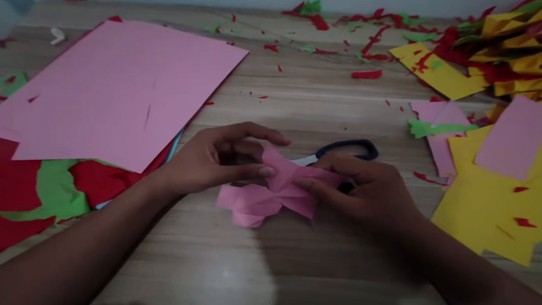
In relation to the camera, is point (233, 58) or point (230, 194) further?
point (233, 58)

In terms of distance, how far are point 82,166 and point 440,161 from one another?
1.441 feet

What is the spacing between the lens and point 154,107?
0.928 ft

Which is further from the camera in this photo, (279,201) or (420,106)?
(420,106)

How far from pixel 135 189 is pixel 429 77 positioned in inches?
17.25

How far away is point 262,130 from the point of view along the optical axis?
184 mm

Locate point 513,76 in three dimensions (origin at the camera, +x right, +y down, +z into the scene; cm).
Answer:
(33.9, -13.9, 32.6)

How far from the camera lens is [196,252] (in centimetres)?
20.1

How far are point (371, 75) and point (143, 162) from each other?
361 mm

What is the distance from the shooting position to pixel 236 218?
211mm

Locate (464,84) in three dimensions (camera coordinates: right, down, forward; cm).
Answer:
(28.5, -13.1, 33.9)

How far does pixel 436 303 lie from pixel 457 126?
0.911ft

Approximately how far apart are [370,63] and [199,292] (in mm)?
463

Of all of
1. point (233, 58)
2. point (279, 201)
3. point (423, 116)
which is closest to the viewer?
point (279, 201)

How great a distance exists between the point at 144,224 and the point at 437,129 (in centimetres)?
38.5

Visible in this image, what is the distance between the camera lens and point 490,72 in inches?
13.53

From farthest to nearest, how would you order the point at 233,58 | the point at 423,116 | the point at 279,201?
the point at 233,58 → the point at 423,116 → the point at 279,201

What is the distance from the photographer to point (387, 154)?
10.86 inches

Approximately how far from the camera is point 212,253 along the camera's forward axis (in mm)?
203

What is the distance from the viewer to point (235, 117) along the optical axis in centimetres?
29.4

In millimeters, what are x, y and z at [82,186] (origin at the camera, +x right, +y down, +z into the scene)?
(-218, 52, 225)

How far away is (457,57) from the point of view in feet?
1.194
